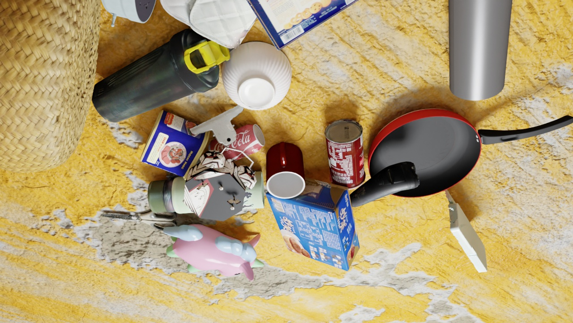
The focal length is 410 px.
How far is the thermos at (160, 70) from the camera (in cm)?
64.5
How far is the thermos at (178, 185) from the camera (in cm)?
83.6
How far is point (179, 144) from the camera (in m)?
0.732
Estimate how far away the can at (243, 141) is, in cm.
76.4
